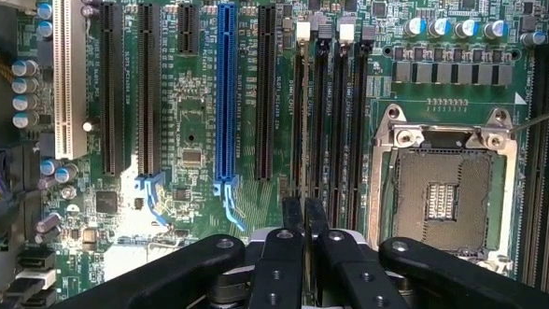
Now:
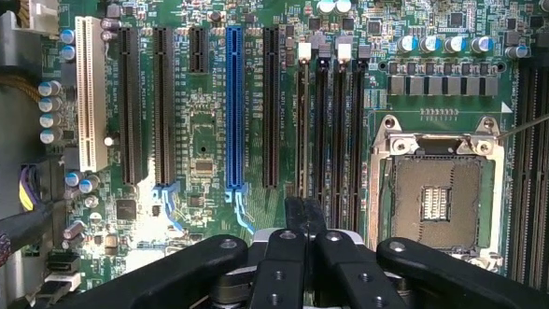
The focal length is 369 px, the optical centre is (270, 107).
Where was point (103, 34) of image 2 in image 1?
[83, 9]
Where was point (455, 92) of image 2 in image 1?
[465, 81]
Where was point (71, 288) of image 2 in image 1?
[44, 287]
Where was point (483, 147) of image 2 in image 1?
[494, 141]
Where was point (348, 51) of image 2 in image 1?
[351, 33]
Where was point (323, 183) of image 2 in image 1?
[320, 177]
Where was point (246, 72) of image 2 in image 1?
[239, 55]
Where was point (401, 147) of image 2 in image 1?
[406, 139]
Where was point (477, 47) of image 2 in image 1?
[490, 32]
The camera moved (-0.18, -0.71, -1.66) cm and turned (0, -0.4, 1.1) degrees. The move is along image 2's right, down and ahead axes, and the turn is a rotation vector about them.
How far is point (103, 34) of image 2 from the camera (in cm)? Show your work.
In image 1: (83, 9)
Lens distortion: small
Without the rotation = (83, 9) rotated by (0, 0.4, -1.1) degrees = (84, 13)
Disparity in y = 13 − 34 = -21 px
Pixels from centre = 13 − 107 = -94 px
Depth = (focal length × move down − pixels from centre × move ahead) ÷ disparity = (369 × (-0.71) − (-94) × (-1.66)) ÷ (-21) = (-261.99 − 156.04) ÷ (-21) = -418.03 ÷ (-21) = 19.9 cm
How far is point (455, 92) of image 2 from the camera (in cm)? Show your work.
In image 1: (465, 81)
Lens distortion: small
Without the rotation = (465, 81) rotated by (0, 0.4, -1.1) degrees = (468, 77)
Disparity in y = 77 − 92 = -15 px
Pixels from centre = 77 − 107 = -30 px
Depth = (focal length × move down − pixels from centre × move ahead) ÷ disparity = (369 × (-0.71) − (-30) × (-1.66)) ÷ (-15) = (-261.99 − 49.8) ÷ (-15) = -311.79 ÷ (-15) = 20.8 cm
